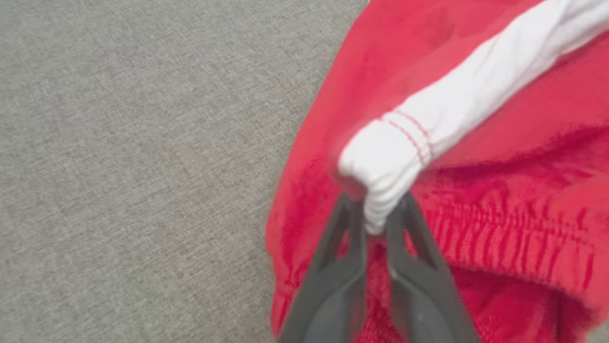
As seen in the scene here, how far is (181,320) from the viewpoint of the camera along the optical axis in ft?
0.493

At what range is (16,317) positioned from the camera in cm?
15.1

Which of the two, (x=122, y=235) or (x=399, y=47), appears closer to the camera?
(x=122, y=235)

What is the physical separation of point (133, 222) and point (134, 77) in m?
0.068

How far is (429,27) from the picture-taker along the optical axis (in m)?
0.200

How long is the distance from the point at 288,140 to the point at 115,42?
0.094 meters

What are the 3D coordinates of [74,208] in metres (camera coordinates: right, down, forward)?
(-0.079, 0.013, 0.170)

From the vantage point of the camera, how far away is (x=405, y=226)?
88 mm

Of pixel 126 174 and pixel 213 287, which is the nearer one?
pixel 213 287

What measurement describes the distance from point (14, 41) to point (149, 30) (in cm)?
5.7

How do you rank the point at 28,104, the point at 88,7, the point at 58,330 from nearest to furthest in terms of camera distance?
the point at 58,330 → the point at 28,104 → the point at 88,7

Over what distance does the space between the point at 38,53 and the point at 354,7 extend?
5.75 inches

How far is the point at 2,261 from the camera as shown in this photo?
161 mm

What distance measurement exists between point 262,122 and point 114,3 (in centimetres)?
10.4

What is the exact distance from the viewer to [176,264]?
0.523 ft

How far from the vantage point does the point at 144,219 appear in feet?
0.551

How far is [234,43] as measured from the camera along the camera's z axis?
0.215 meters

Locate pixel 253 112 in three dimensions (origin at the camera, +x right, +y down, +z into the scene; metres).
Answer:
(-0.021, -0.025, 0.193)

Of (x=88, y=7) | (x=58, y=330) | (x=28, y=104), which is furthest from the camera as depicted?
(x=88, y=7)

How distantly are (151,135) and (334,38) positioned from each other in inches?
3.75

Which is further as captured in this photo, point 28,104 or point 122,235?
point 28,104

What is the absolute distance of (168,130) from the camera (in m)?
0.188

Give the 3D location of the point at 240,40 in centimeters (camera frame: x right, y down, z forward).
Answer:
(-2.9, -6.1, 21.5)
